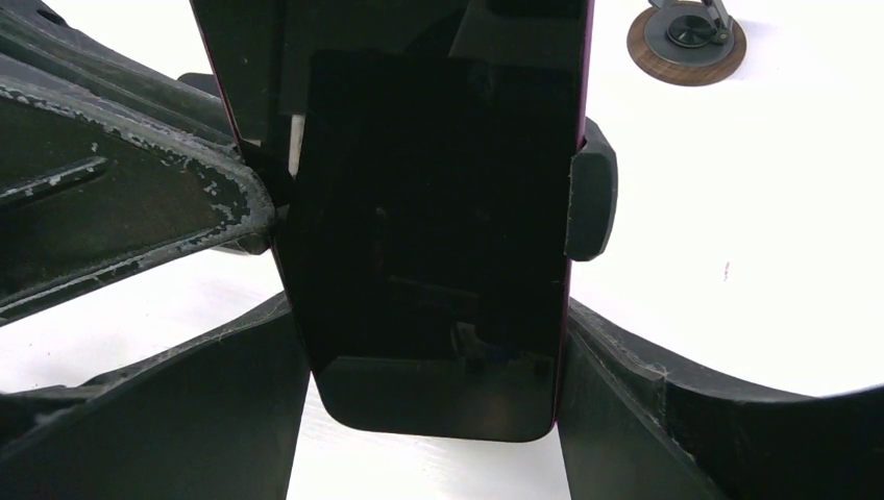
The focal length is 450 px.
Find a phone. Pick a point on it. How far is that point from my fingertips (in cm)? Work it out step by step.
Where the fingertips would meet: pixel (431, 303), depth ≈ 14.9 cm
Phone: pixel (434, 85), depth ≈ 8.7 cm
Ahead = object depth - fingertip depth = 8.7 - 14.9 = -6.2 cm
Right of the fingertips ≈ 0.2 cm
Down from the fingertips ≈ -5.0 cm
Distance = sqrt(ahead^2 + right^2 + down^2) = sqrt((-6.2)^2 + 0.2^2 + (-5.0)^2) = 8.0 cm
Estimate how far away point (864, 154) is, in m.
0.323
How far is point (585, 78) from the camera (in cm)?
8.5
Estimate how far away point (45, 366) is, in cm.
32.5
